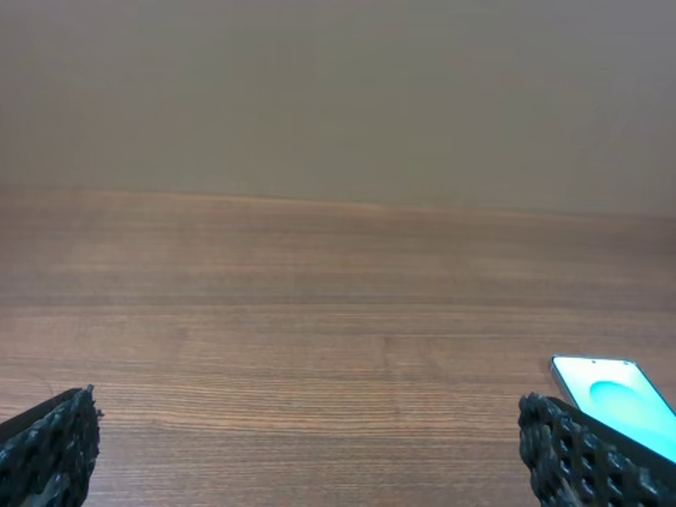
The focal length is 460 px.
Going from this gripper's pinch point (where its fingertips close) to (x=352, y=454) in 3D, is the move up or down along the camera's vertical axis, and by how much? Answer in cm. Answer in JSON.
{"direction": "down", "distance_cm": 9.3}

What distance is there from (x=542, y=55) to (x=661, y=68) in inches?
6.06

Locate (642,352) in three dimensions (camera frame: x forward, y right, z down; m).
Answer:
(0.405, 0.265, 0.087)

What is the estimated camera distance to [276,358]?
0.36 m

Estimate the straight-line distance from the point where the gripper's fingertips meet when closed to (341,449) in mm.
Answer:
216

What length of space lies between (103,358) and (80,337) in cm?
3.5

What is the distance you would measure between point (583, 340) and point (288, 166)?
398 mm

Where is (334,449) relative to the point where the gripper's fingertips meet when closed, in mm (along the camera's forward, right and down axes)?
(196, 3, 91)

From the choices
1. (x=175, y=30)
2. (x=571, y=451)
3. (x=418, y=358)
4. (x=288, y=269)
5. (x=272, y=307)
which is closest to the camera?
(x=571, y=451)

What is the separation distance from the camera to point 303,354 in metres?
0.36

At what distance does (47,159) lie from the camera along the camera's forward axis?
0.58m

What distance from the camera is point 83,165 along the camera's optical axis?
591 millimetres

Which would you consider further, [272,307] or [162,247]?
[162,247]

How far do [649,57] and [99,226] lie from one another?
696 mm

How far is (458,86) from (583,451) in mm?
563

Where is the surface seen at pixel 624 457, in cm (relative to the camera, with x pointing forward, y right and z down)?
(7.1, 4.4, 3.1)

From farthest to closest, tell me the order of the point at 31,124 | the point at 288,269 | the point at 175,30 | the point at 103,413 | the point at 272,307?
1. the point at 31,124
2. the point at 175,30
3. the point at 288,269
4. the point at 272,307
5. the point at 103,413

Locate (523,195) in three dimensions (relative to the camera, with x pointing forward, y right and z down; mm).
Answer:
(655, 261, -83)

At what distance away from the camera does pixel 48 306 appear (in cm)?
38.7

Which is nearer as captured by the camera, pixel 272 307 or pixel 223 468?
pixel 223 468

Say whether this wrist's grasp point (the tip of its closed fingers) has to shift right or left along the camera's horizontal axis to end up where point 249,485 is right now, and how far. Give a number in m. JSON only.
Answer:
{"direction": "left", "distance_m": 0.047}

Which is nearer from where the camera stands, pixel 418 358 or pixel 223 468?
pixel 223 468

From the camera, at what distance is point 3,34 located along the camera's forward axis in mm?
510

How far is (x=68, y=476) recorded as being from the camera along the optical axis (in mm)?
83

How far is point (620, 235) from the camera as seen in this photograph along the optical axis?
0.61 metres

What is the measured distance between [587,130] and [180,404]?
0.60 m

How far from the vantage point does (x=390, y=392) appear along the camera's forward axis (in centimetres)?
33.7
